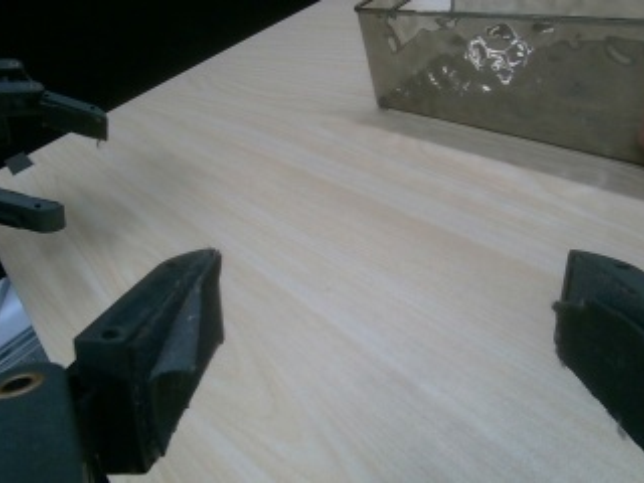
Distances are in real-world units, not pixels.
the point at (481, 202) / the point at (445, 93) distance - 9.1cm
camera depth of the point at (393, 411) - 17.1cm
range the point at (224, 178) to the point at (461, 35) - 19.1cm
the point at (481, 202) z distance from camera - 24.2cm
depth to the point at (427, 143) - 29.7cm
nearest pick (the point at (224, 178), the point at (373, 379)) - the point at (373, 379)
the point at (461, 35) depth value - 25.0cm
